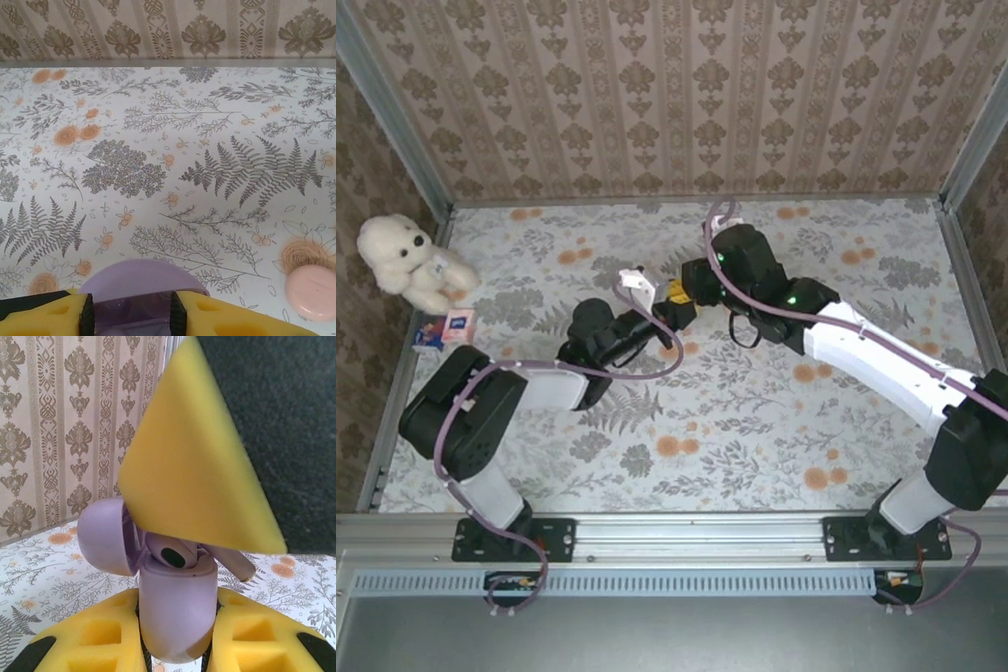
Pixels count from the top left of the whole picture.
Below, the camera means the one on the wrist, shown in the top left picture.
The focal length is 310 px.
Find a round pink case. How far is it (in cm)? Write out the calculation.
Position in the image: (317, 292)
Edges: (317, 265), (317, 321)
Size in pixels = 321 − 265 = 56 px
True size ≈ 4.8 cm
Distance = focal length × true size / size in pixels = 310 × 4.8 / 56 = 26.6 cm
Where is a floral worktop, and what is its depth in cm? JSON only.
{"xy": [191, 142], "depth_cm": 41.3}
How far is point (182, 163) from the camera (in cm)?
40.2
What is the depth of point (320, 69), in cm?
40.8
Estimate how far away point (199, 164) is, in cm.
39.3
